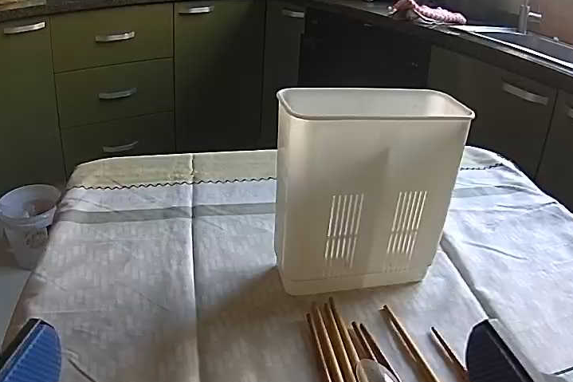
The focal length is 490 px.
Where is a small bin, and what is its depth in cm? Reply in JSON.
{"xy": [369, 161], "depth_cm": 34.7}
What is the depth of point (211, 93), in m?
2.02
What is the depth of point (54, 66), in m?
1.64
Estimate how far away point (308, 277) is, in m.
0.40
